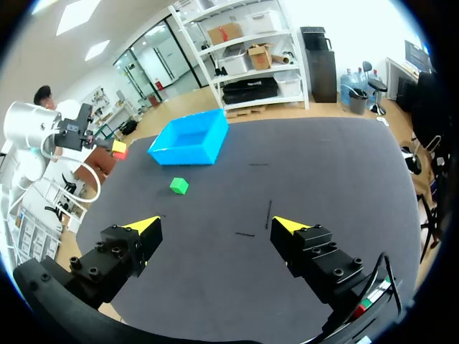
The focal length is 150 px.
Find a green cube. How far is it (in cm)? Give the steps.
Position in the image: (179, 185)
Edges: (171, 182), (187, 189)
Size in pixels = sqrt((187 - 171)**2 + (189 - 182)**2) = 17 px
Real size ~ 4.5 cm
Distance from the camera = focal length * real size / size in pixels = 150 * 4.5 / 17 = 39.7 cm
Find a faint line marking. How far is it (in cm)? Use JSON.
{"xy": [269, 213], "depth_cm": 26.2}
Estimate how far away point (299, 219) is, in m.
0.230
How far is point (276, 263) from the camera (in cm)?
19.8
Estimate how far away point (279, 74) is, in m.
1.547
